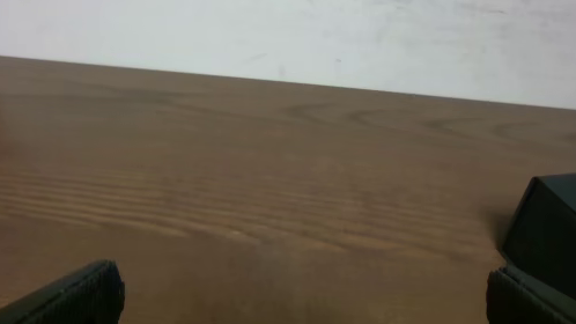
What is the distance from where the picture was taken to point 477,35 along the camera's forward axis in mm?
538

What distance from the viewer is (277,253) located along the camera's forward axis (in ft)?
1.04

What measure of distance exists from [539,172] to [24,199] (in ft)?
1.80

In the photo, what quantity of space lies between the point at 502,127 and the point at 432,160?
162mm

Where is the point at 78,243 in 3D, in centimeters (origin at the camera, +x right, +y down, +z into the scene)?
(-17.2, 6.7, 31.7)

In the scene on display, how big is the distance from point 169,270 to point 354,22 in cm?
42.9

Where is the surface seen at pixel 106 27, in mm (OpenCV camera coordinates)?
(-284, -213, 597)

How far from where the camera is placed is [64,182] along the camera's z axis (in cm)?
38.1

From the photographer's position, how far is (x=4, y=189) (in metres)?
0.37

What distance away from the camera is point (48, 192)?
367mm

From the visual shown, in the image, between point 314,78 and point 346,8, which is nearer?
point 346,8

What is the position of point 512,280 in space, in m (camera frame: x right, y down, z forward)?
(0.051, 0.027, 0.084)

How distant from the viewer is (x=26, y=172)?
39.1 centimetres

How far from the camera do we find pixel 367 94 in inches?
23.37

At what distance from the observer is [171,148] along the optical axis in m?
0.44

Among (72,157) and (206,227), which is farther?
(72,157)

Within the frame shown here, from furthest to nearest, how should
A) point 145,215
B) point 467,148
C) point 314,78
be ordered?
point 314,78 > point 467,148 > point 145,215

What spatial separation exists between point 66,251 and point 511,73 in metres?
0.62

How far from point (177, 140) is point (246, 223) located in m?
0.17

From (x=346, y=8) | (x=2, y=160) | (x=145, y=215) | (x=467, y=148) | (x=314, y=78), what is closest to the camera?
(x=145, y=215)

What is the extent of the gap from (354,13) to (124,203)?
402 mm

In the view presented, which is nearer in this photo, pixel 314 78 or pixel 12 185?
pixel 12 185

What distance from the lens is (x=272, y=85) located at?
0.61m
